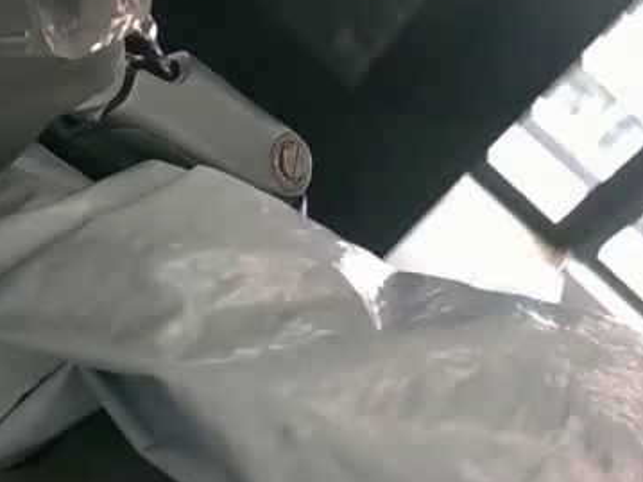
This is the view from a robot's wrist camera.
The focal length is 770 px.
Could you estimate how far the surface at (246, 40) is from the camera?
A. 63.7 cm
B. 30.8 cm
B
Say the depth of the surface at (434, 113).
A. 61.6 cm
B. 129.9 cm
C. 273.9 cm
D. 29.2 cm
D
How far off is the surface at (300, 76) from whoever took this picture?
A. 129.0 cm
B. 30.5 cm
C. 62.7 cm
B
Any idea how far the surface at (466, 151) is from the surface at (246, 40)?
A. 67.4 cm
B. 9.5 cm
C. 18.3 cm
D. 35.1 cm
B
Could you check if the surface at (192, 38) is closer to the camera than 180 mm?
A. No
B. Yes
A
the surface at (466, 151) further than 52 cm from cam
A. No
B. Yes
A
